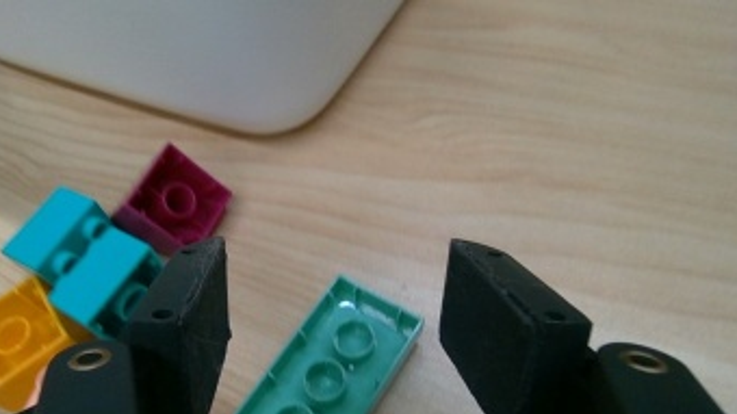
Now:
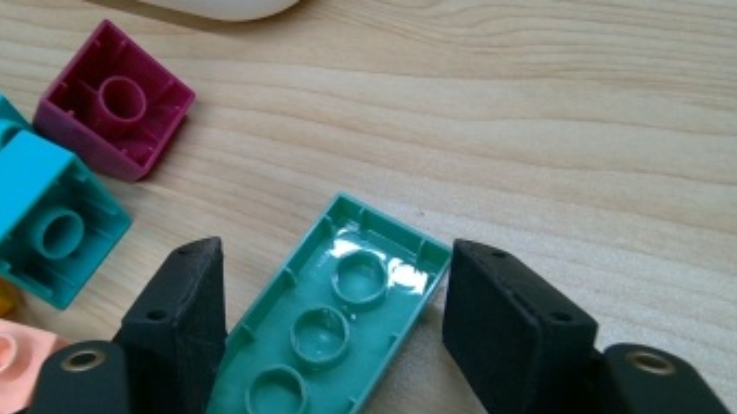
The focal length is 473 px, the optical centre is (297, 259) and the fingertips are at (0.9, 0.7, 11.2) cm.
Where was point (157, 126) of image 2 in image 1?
[202, 216]
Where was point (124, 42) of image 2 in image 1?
[181, 158]
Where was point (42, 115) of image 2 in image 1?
[122, 215]
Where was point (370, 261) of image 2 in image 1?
[362, 326]
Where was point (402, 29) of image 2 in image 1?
[391, 140]
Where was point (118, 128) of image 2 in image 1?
[174, 221]
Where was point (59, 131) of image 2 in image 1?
[133, 225]
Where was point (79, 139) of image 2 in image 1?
[147, 231]
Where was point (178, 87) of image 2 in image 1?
[220, 188]
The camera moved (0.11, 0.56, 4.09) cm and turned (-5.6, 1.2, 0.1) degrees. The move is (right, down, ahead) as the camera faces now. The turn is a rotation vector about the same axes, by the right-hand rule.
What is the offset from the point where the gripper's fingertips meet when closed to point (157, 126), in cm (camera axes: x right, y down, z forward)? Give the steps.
Match in image 1: (202, 216)
Lens distortion: small
With the camera's turn undone = (202, 216) rotated by (5.6, -1.2, -0.1) degrees = (190, 169)
Shift in y = 169 - 126 = 43 px
Pixels from centre = 169 - 259 = -90 px
Depth = (focal length * move down - pixels from centre * move ahead) / shift = (473 * 0.56 - (-90) * 4.09) / 43 = (264.88 - (-368.1)) / 43 = 632.98 / 43 = 14.7 cm
Right of the camera = (x - centre x) * depth / focal length = (157 - 297) * 14.7 / 473 = -4.4 cm
Down from the camera = (y - centre y) * depth / focal length = (126 - 259) * 14.7 / 473 = -4.1 cm
Offset = (right, down, depth) - fingertips = (-4.4, -4.1, 14.7) - (0.9, 0.7, 11.2) = (-5.3, -4.8, 3.5) cm
Would closing now pinch that exact spot? no
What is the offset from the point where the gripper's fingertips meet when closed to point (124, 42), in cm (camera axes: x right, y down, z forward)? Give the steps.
Match in image 1: (181, 158)
Lens distortion: small
With the camera's turn undone = (181, 158) rotated by (5.6, -1.2, -0.1) degrees = (167, 108)
Shift in y = 108 - 42 = 66 px
Pixels from centre = 108 - 259 = -151 px
Depth = (focal length * move down - pixels from centre * move ahead) / shift = (473 * 0.56 - (-151) * 4.09) / 66 = (264.88 - (-617.59)) / 66 = 882.47 / 66 = 13.4 cm
Right of the camera = (x - centre x) * depth / focal length = (124 - 297) * 13.4 / 473 = -4.9 cm
Down from the camera = (y - centre y) * depth / focal length = (42 - 259) * 13.4 / 473 = -6.1 cm
Offset = (right, down, depth) - fingertips = (-4.9, -6.1, 13.4) - (0.9, 0.7, 11.2) = (-5.8, -6.8, 2.2) cm
Would closing now pinch that exact spot? no
